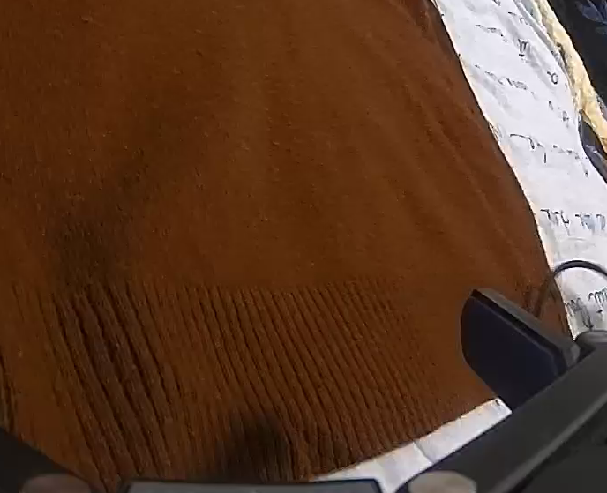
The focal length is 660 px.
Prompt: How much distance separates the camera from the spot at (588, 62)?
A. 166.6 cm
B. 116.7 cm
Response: B

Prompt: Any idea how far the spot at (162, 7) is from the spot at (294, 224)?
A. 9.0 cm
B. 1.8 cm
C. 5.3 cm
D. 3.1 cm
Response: A

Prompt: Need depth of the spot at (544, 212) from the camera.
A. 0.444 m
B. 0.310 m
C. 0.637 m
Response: A

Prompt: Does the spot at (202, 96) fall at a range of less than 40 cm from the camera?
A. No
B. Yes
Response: B

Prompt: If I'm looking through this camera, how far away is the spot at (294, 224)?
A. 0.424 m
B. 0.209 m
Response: B

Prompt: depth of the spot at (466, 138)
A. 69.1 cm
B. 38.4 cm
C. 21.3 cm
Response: B

